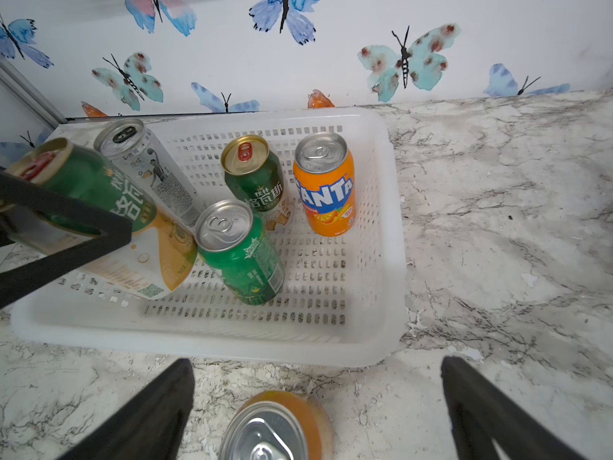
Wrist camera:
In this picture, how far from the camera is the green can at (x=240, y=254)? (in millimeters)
Approximately 222 millimeters.
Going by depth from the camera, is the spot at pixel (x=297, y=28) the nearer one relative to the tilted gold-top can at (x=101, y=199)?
No.
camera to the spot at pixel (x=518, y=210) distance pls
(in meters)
Approximately 0.321 meters.
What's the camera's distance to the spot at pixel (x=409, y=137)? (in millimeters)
Approximately 415 millimeters.
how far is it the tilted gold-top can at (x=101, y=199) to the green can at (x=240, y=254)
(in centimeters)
Approximately 10.1 centimeters.
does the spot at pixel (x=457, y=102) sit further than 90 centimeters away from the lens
No.
